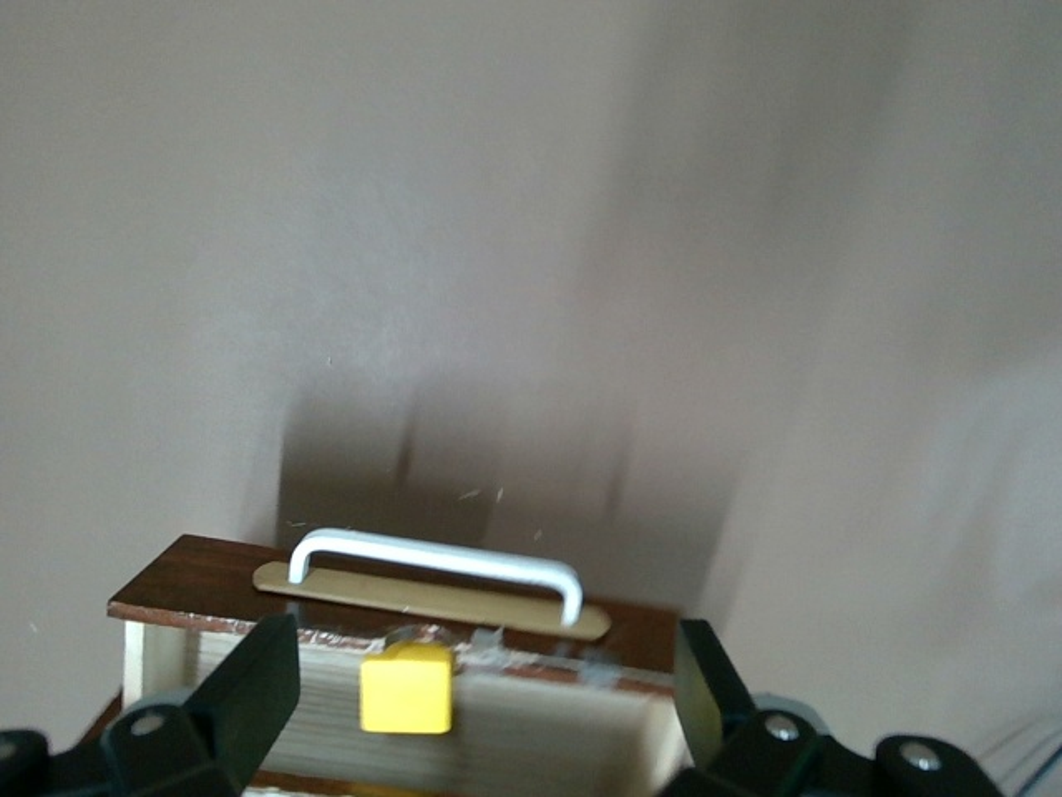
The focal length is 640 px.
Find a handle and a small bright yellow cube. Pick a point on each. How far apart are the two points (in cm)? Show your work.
Handle: at (515, 568), depth ≈ 36.2 cm
Small bright yellow cube: at (407, 679), depth ≈ 36.0 cm
Offset in the image plane ≈ 8.7 cm
Depth offset = 36.2 - 36.0 = 0.2 cm
Straight-line distance = √(offset in the image plane² + depth offset²) = √(8.7² + 0.2²) = 8.7 cm
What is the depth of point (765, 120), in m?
0.437
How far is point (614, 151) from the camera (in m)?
0.441
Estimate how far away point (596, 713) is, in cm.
42.7
